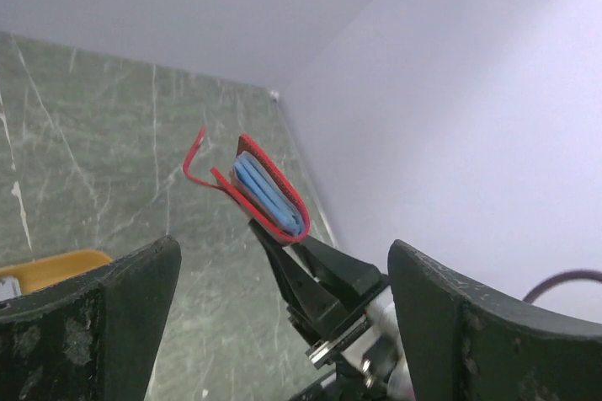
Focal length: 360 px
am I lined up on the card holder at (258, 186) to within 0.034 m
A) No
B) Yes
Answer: A
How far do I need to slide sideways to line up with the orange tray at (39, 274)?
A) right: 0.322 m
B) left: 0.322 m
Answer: B
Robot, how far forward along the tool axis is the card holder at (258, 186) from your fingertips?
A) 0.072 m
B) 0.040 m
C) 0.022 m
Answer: A
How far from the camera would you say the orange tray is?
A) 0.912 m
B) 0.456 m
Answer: B
